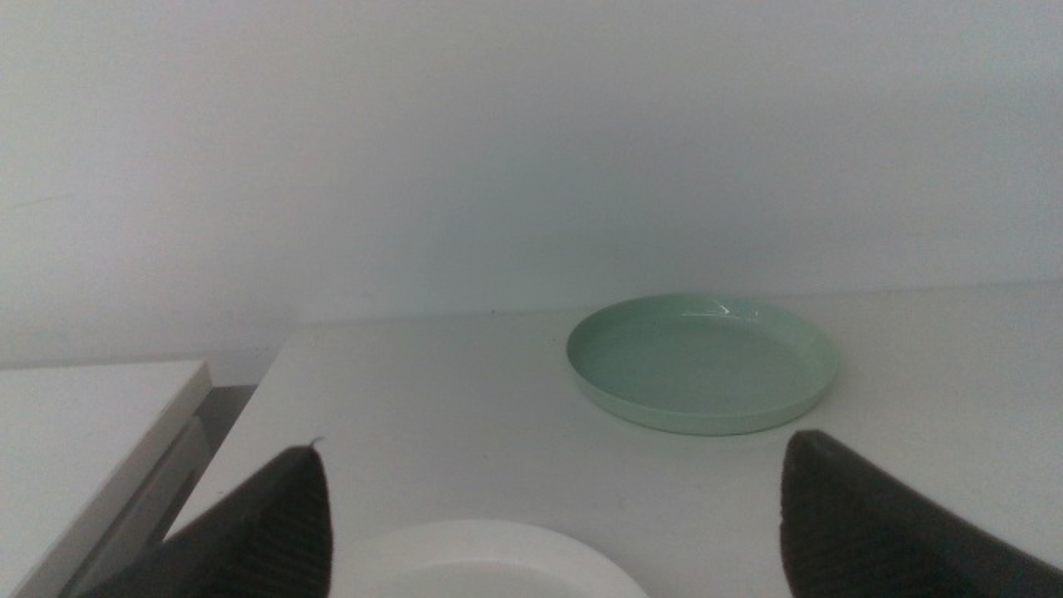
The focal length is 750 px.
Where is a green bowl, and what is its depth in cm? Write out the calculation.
Pixel: (701, 361)
Edges: (572, 365), (837, 365)
Apparent span = 837 - 572 = 265 px
Physical span: about 18.2 cm
Distance = focal length * physical span / apparent span = 750 * 18.2 / 265 = 51.5 cm
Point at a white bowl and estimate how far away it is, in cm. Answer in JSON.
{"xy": [482, 570], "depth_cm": 36.3}
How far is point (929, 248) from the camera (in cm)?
64.1
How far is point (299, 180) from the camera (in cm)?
60.2
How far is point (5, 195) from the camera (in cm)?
60.2
